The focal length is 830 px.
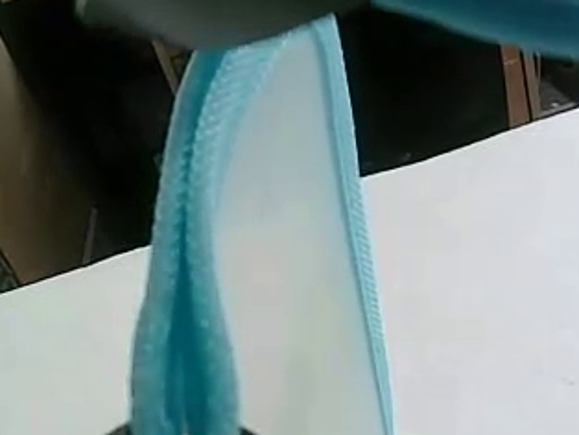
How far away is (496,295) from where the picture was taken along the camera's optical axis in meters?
0.401

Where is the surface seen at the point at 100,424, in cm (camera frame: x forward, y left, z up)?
(40.1, 9.3, -10.2)

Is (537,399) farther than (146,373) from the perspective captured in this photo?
Yes

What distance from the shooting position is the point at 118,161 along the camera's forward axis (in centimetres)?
216.0

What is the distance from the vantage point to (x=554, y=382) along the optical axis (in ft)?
1.136

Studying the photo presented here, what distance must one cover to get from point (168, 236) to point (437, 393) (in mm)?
260

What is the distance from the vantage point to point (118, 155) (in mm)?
2155

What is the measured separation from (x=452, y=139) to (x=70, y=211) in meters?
0.880

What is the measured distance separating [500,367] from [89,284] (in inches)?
10.62

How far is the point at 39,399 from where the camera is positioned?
1.419ft

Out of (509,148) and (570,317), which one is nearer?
(570,317)

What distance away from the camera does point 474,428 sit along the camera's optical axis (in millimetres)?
336

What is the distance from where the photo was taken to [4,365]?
46.9cm

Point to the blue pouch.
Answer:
[270,275]

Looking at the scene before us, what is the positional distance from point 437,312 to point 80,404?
18.7 cm

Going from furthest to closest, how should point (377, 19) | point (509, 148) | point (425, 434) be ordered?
point (377, 19)
point (509, 148)
point (425, 434)

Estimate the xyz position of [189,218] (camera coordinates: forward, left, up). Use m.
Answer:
(0.121, 0.015, 0.000)

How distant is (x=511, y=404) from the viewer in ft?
1.121
